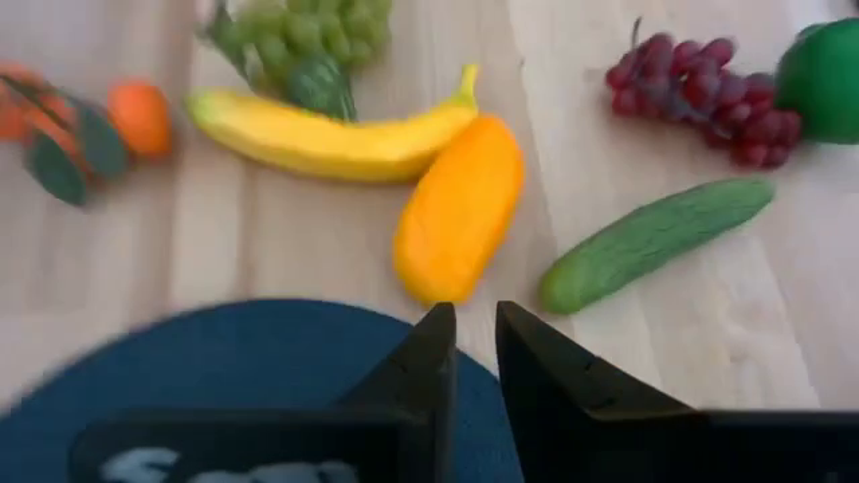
Planning a pinch grasp: is the fruit at (x=673, y=226) narrower than the 0.05 meters finger gap?
Answer: yes
what is distance between the fruit at (x=673, y=226) and the pear at (x=819, y=66)
Answer: roughly 0.157 meters
Estimate depth: the pear.
Answer: roughly 0.278 meters
